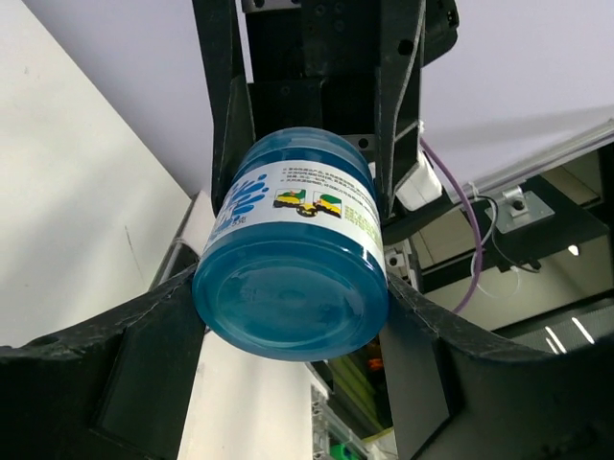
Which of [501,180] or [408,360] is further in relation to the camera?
[501,180]

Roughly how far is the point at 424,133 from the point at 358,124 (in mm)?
602

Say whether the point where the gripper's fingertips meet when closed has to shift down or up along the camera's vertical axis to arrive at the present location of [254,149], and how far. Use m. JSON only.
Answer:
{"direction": "up", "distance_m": 0.052}

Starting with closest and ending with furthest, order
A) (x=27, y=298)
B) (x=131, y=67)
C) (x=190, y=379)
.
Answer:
(x=190, y=379) → (x=27, y=298) → (x=131, y=67)

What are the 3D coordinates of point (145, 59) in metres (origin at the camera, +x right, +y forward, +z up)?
(-0.301, 0.696, 0.324)

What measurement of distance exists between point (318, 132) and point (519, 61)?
28.60 inches

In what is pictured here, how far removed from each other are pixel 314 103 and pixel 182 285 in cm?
13.8

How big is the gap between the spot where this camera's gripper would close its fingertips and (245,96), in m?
0.10

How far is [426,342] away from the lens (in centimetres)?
8.2

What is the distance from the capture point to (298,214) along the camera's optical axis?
0.11 m

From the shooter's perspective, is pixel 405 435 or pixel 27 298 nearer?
pixel 405 435

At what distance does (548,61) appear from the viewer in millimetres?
707

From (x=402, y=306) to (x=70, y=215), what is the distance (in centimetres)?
53.5

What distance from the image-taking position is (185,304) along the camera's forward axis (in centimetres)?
11.8

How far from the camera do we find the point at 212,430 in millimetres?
575

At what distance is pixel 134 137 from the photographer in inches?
28.60

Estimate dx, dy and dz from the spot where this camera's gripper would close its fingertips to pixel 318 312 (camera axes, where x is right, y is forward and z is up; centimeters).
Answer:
(1.0, -3.1, -0.8)

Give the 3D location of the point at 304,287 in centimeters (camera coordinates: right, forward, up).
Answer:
(-0.1, 11.2, -1.6)

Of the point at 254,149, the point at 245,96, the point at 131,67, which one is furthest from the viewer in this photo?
the point at 131,67

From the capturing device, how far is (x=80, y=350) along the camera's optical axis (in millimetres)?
66

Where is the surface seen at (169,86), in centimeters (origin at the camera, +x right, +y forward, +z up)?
(-26.7, 72.7, 28.5)

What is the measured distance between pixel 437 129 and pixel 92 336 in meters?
0.80

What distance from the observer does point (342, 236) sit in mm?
110

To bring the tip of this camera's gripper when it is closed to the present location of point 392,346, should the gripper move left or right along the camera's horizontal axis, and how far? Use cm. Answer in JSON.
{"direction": "right", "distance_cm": 3.2}

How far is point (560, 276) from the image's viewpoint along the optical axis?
290.9cm

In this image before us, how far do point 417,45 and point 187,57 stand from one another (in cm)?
63.6

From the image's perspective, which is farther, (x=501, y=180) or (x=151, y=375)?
(x=501, y=180)
